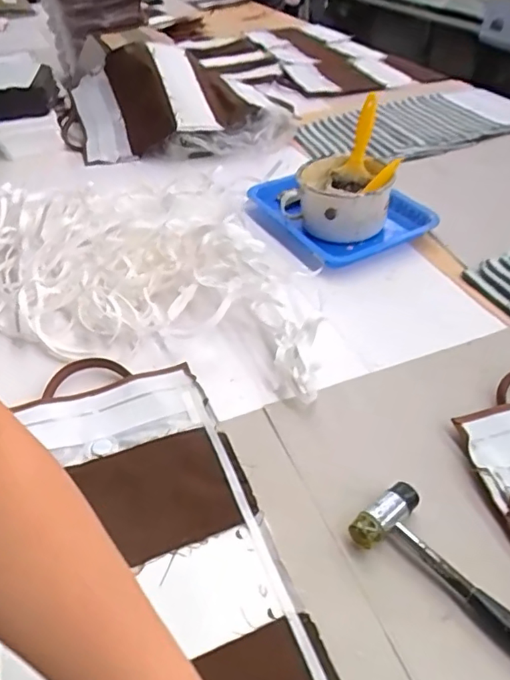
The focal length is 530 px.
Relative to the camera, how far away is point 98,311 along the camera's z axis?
2.329ft

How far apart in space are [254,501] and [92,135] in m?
1.02

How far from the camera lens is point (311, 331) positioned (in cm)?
63.1

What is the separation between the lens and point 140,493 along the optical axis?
1.692 ft

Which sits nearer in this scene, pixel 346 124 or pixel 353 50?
pixel 346 124

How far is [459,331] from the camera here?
2.209 feet

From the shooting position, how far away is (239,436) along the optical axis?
566mm

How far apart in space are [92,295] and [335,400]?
34.5 cm

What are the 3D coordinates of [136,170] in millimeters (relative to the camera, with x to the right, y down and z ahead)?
(-252, -361, 1135)

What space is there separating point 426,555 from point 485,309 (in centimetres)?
37.7

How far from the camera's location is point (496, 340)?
0.65 m

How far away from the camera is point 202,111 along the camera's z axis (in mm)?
1158

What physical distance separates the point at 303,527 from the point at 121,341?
34.6 centimetres

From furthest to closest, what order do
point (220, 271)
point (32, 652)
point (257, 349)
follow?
point (220, 271) > point (257, 349) > point (32, 652)

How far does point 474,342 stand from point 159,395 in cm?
38.7

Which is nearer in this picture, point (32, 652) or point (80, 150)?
point (32, 652)

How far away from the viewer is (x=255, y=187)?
961 millimetres

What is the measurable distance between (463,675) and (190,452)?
0.30 metres

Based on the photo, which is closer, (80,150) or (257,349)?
(257,349)

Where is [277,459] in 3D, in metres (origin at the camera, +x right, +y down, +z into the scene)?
(0.024, 0.123, 0.546)

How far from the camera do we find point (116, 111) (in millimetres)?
1222

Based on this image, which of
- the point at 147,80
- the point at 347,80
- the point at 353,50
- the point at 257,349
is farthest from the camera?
the point at 353,50

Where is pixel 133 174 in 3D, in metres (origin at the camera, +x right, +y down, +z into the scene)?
(-0.257, -0.350, 1.125)
